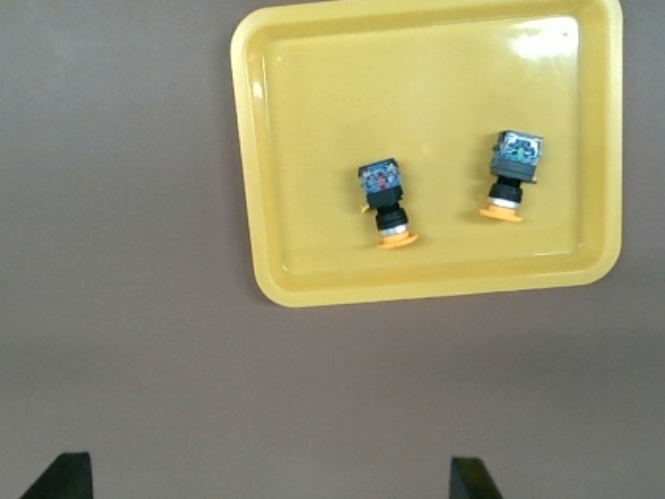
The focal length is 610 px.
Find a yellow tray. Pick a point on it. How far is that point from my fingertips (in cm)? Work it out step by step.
Where the fingertips would meet: at (276, 471), depth ≈ 16.4 cm
Yellow tray: at (313, 121), depth ≈ 55.9 cm
Ahead = object depth − fingertip depth = 55.9 − 16.4 = 39.5 cm
Right of the fingertips ≈ 0.8 cm
Down from the fingertips ≈ -17.7 cm
Straight-line distance = √(ahead² + right² + down²) = √(39.5² + 0.8² + (-17.7)²) = 43.3 cm
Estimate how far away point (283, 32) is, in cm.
53.1
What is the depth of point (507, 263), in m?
0.574
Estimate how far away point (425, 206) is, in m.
0.570
